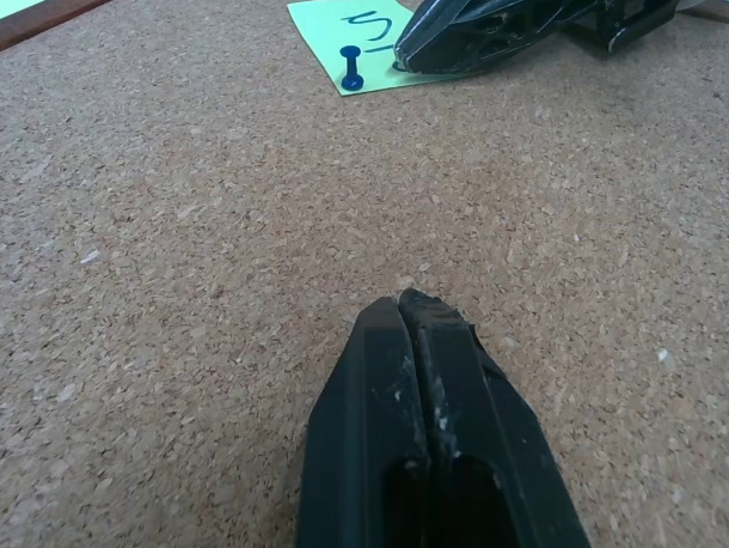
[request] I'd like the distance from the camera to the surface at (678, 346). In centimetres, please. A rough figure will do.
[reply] The estimated depth of the surface at (678, 346) from the camera is 10cm.
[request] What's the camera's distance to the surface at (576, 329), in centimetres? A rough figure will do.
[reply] In this image, the depth of the surface at (576, 329) is roughly 11cm.
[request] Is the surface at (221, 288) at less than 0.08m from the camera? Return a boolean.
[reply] false
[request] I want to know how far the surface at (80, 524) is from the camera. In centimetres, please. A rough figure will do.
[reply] The surface at (80, 524) sits 8cm from the camera.
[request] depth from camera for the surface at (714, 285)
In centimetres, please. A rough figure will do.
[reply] The z-distance from the camera to the surface at (714, 285) is 11cm.
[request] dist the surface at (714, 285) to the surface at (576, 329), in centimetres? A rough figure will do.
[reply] Measured point to point, the surface at (714, 285) and the surface at (576, 329) are 4cm apart.
